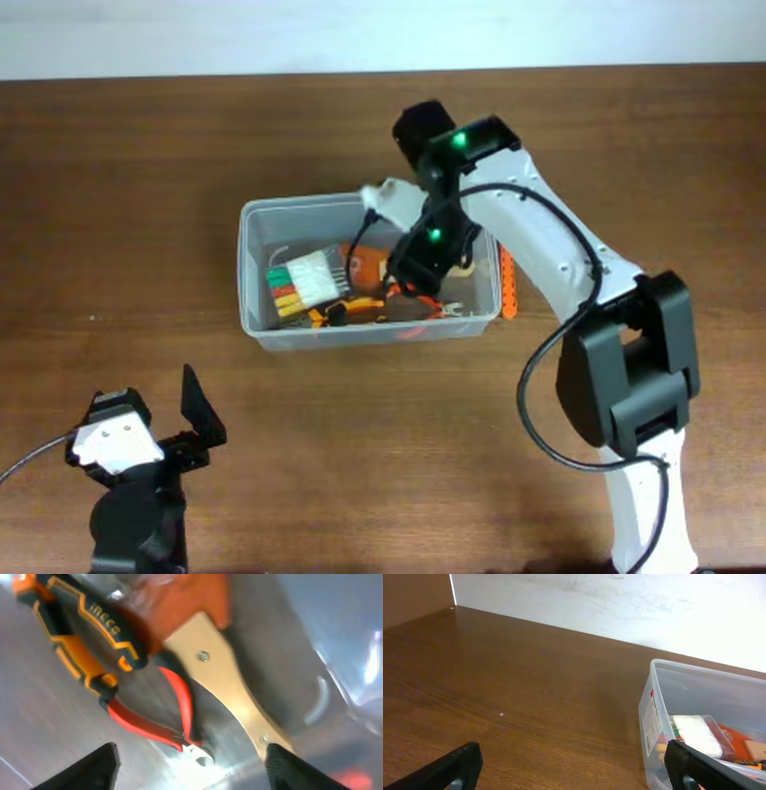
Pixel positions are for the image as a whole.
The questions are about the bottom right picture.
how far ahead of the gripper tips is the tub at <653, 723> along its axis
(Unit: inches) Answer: 4.6 inches
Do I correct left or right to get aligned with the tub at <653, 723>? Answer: Right
